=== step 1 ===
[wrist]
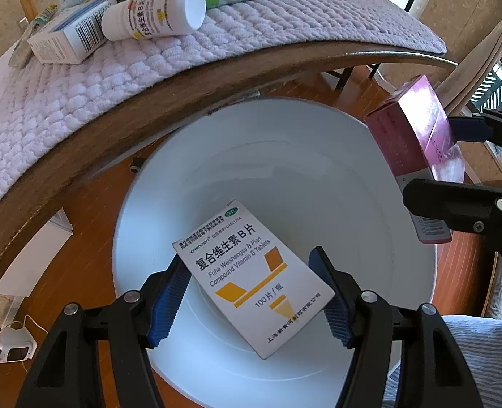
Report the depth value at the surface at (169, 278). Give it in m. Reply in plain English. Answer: About 0.086 m from the camera.
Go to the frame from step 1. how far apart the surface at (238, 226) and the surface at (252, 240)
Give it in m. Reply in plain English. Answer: The distance is about 0.009 m.
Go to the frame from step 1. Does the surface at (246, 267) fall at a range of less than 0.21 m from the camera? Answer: Yep
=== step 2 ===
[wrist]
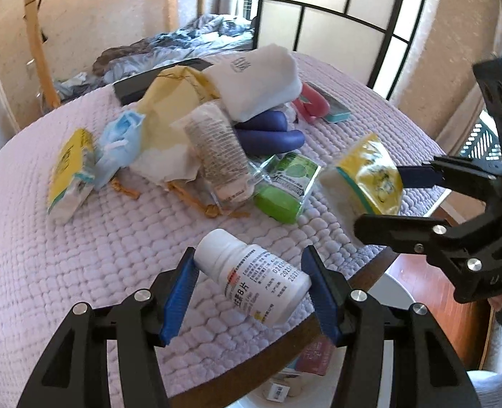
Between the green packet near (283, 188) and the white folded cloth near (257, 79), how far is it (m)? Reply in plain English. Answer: I get 0.093 m.
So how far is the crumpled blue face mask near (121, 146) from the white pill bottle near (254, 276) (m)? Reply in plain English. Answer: Just about 0.126 m.
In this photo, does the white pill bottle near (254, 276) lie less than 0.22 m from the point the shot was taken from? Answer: Yep
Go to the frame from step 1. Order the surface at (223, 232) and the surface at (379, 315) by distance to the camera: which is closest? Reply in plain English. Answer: The surface at (379, 315) is closer.
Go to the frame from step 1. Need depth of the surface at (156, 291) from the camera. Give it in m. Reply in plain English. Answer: About 0.078 m from the camera.
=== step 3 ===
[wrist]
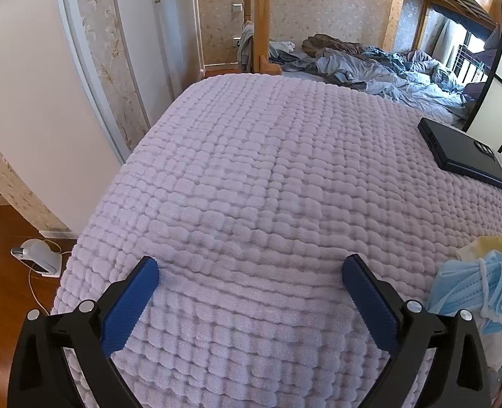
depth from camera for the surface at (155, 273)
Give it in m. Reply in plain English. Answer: Roughly 0.112 m from the viewpoint.
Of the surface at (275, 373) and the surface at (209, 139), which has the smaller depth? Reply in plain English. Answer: The surface at (275, 373) is nearer.
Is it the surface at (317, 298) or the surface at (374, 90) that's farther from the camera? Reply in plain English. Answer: The farther one is the surface at (374, 90).
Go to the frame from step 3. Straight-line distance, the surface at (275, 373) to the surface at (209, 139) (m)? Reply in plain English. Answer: The distance is about 0.168 m.
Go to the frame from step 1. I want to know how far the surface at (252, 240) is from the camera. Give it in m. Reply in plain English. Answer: Close to 0.092 m.
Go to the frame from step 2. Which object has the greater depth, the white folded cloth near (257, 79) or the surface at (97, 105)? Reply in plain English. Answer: My answer is the surface at (97, 105).
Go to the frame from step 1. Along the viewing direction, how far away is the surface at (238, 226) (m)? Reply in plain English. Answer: About 0.096 m.
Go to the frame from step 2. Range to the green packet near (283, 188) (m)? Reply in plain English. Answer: The green packet near (283, 188) sits about 0.169 m away.
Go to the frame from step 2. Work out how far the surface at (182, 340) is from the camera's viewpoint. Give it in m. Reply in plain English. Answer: Close to 0.114 m.
